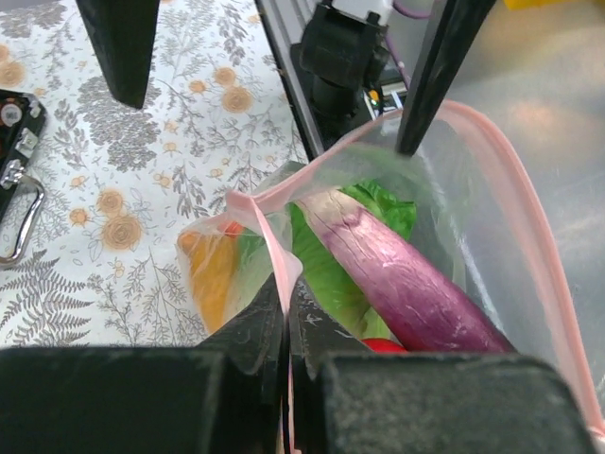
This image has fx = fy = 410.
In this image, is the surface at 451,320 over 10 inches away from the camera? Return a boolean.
False
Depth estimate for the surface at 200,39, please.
Roughly 22.0 inches.
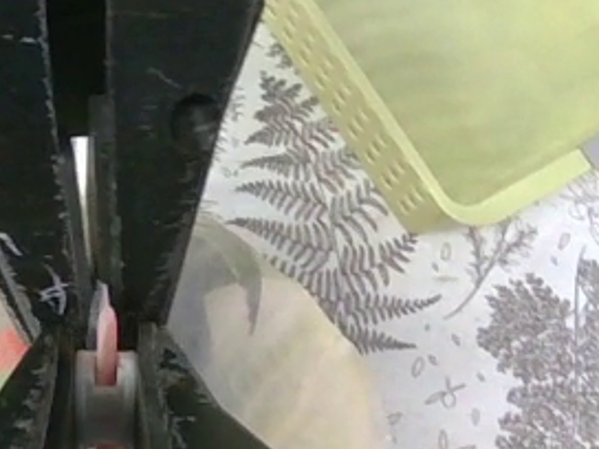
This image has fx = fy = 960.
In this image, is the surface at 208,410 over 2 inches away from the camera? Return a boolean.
True
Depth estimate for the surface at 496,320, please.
Roughly 19.6 inches.
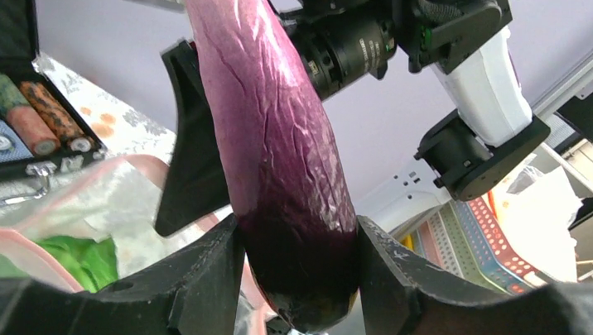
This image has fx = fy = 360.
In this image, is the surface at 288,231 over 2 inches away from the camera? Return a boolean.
True
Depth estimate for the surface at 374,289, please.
Roughly 4.1 inches.
